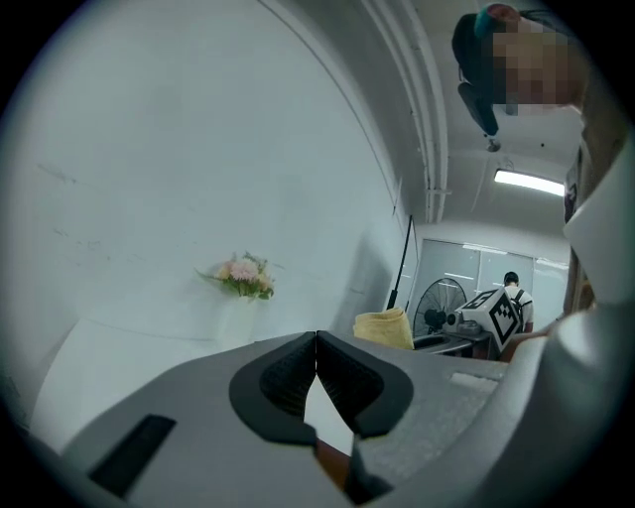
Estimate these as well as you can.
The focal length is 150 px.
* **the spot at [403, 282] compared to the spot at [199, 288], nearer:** the spot at [199, 288]
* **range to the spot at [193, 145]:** 287 mm
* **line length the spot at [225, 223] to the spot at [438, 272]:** 3224 mm
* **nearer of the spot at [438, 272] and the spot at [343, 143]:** the spot at [343, 143]
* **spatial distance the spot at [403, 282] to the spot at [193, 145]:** 2048 mm
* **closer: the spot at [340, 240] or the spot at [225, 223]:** the spot at [225, 223]
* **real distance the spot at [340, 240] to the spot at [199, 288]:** 736 mm
